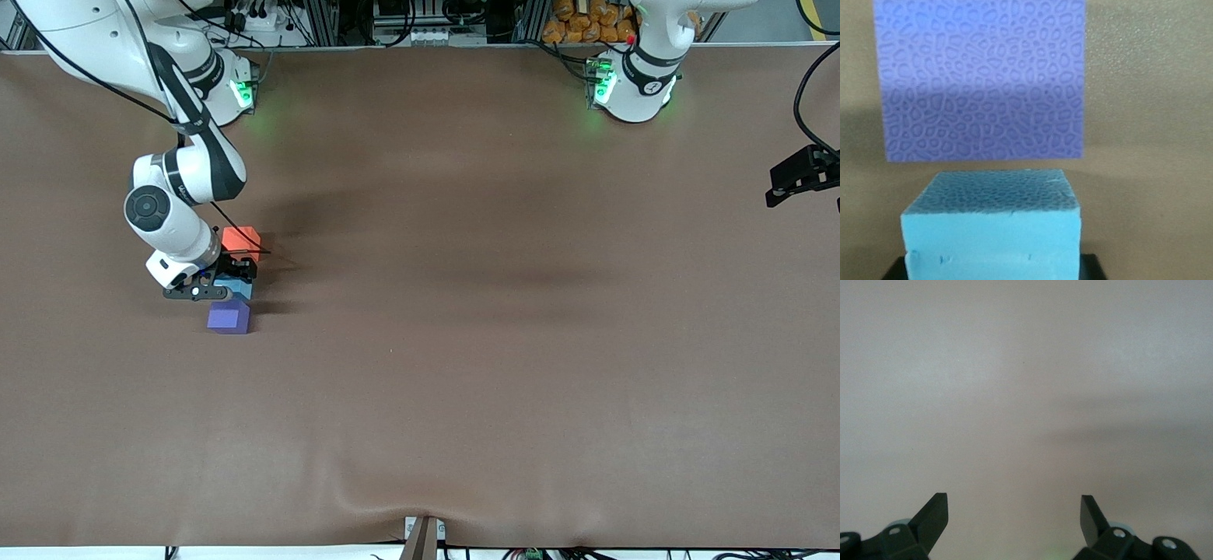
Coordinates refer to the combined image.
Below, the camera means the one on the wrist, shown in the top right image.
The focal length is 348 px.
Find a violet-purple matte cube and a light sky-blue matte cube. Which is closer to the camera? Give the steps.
Violet-purple matte cube: pixel (977, 55), depth: about 9.0 cm
Light sky-blue matte cube: pixel (991, 243), depth: about 11.6 cm
Depths: 9.0 < 11.6
Closer to the camera: violet-purple matte cube
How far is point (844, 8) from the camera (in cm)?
14.6
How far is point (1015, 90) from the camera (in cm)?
9.2
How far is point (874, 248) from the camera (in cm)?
16.4
